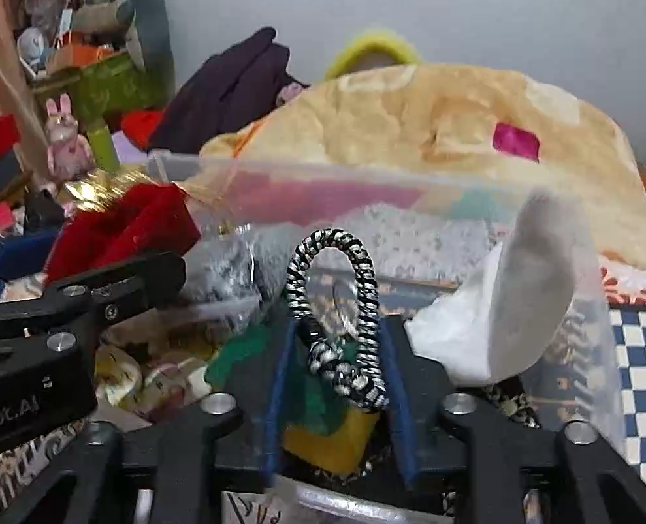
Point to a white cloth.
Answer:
(515,313)

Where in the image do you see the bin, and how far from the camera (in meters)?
[573,320], 0.206 meters

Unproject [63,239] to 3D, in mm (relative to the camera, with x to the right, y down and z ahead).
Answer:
(-109, -8, 144)

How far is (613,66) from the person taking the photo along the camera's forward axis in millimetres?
1085

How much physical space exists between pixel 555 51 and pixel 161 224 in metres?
1.54

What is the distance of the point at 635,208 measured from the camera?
0.50m

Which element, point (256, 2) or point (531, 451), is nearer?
point (531, 451)

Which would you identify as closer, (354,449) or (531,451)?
(531,451)

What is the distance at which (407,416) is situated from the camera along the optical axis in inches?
3.09

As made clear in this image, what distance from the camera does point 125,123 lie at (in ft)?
3.42

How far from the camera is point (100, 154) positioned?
91.3 cm

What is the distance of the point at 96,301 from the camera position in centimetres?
10.1

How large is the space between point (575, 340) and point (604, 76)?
1494mm

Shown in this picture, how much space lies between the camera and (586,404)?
0.17 m

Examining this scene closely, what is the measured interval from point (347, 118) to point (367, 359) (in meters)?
0.65

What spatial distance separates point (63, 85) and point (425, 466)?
171.7cm

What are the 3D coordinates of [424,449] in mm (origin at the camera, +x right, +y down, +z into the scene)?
(19, 36, 70)

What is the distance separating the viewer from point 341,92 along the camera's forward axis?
2.405ft

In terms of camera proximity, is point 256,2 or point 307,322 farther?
point 256,2
